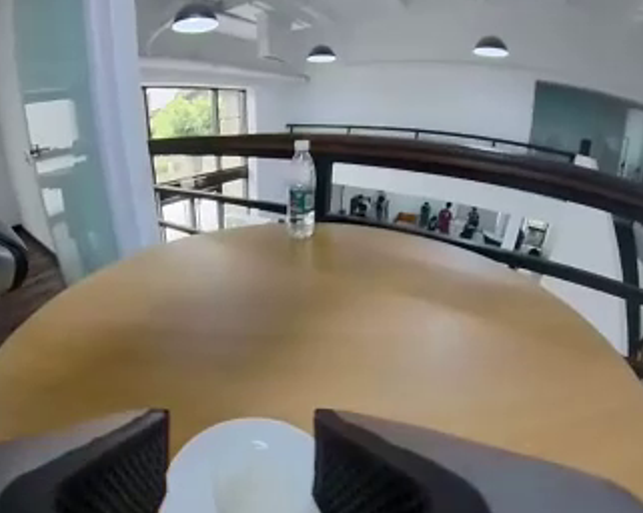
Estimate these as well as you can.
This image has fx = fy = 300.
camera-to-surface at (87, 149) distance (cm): 93.6
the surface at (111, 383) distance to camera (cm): 28.8
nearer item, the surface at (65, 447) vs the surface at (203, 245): surface at (65, 447)
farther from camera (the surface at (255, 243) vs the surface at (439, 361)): surface at (255, 243)
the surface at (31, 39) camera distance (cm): 79.9
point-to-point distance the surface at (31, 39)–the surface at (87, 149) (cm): 71.7
